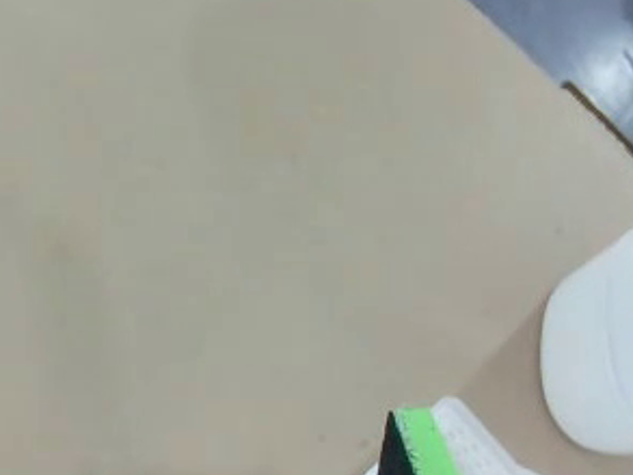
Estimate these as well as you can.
Range to the surface at (x=335, y=171)?
A) 23.3 centimeters
B) 53.3 centimeters
C) 35.2 centimeters
D) 15.4 centimeters
B) 53.3 centimeters
Using depth, how far is the surface at (x=517, y=14) from the surface at (x=325, y=238)?
A) 142.5 centimeters
B) 95.2 centimeters
A) 142.5 centimeters
Could you figure out which of the surface at (x=621, y=204) and the surface at (x=346, y=374) is farther away?
A) the surface at (x=346, y=374)
B) the surface at (x=621, y=204)
B) the surface at (x=621, y=204)
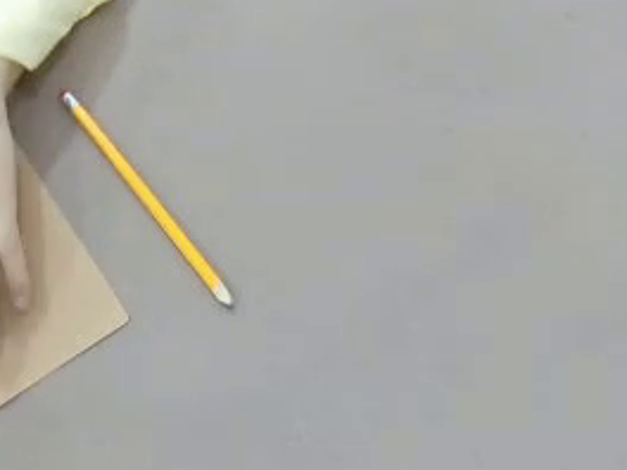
Range to the open spiral notebook located at (x=53, y=326)?
A) 47.7 centimeters
B) 23.3 centimeters
A) 47.7 centimeters
Using depth, how far is the surface at (x=545, y=51) from the open spiral notebook located at (x=53, y=326)?
A) 35.5 centimeters
B) 163.6 centimeters
C) 76.3 centimeters
A) 35.5 centimeters
Could you figure out which of the surface at (x=478, y=409) and the surface at (x=545, y=51) is farther away?
A) the surface at (x=478, y=409)
B) the surface at (x=545, y=51)
B) the surface at (x=545, y=51)
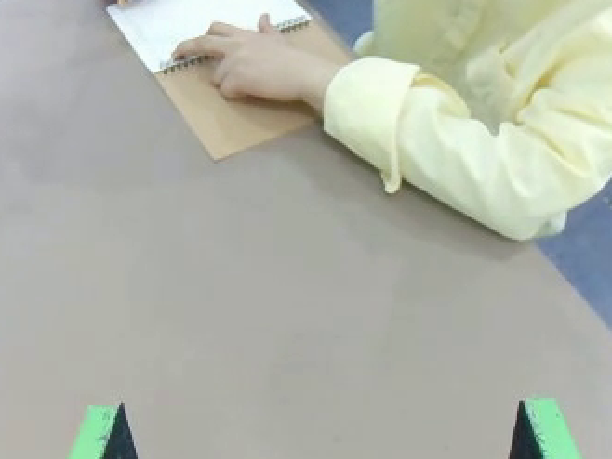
Range to the surface at (x=493, y=99)?
A) 68.8 centimeters
B) 106.0 centimeters
A) 68.8 centimeters
Using depth, how far is the person located at (x=536, y=45) from the surface at (x=519, y=262)?
A) 10.3 centimeters
B) 21.6 centimeters
B) 21.6 centimeters
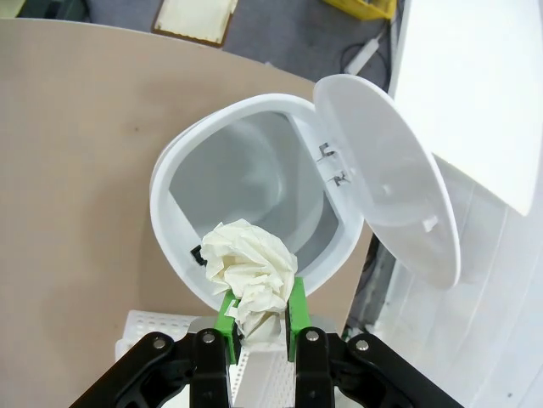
Range to the surface at (x=349, y=166)?
A) 25.4 centimeters
B) 36.9 centimeters
C) 17.5 centimeters
D) 12.1 centimeters
C) 17.5 centimeters
Using depth, how far is the surface at (x=299, y=249) from the surface at (x=488, y=302)?
A) 56.5 centimeters
B) 119.4 centimeters
B) 119.4 centimeters
